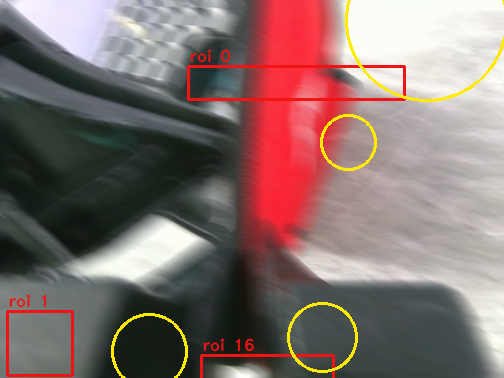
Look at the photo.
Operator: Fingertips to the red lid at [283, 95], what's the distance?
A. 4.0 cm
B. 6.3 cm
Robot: B.
